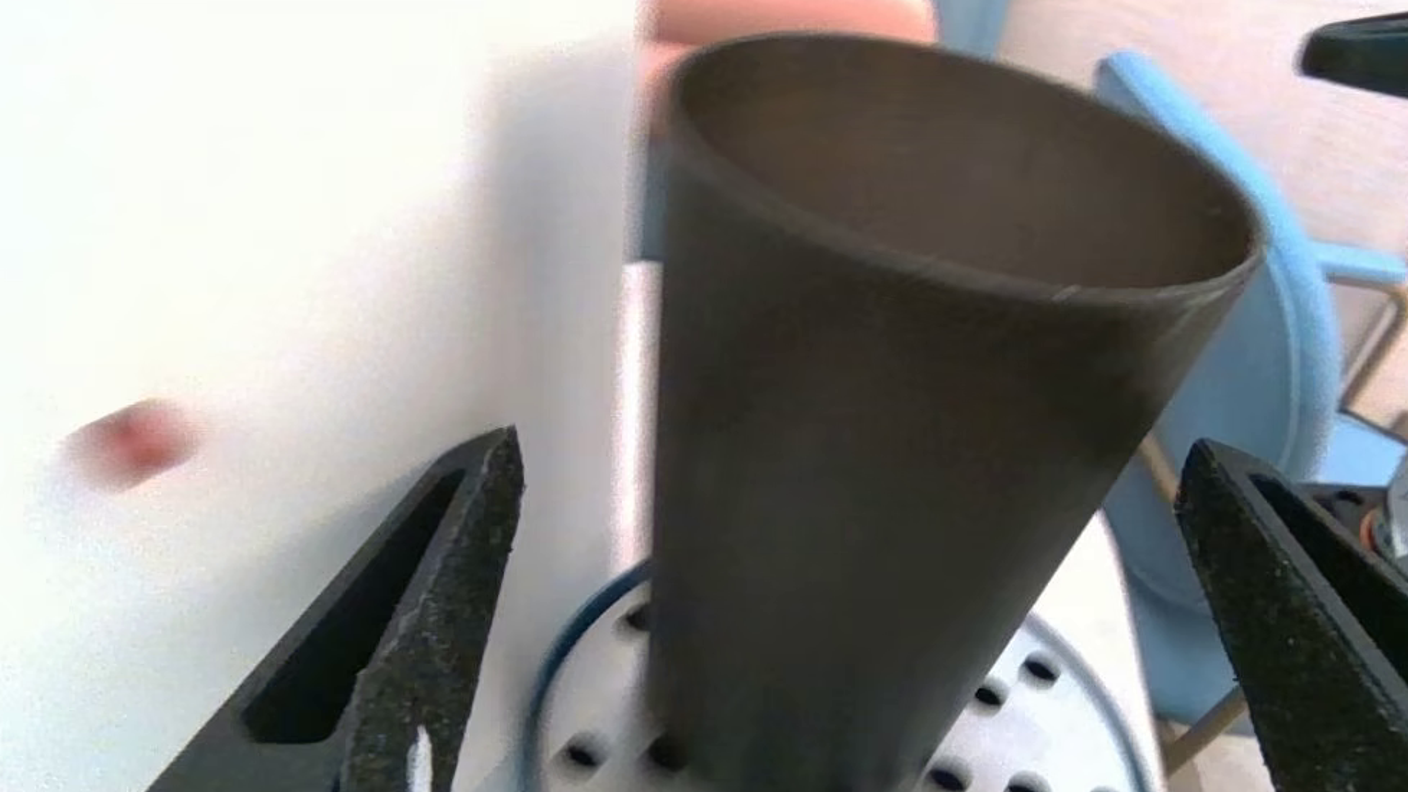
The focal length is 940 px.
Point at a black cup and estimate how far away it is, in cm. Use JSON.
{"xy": [942, 431], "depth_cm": 11.4}
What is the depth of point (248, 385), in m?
0.110
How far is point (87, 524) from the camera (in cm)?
10.3
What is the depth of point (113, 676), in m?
0.114
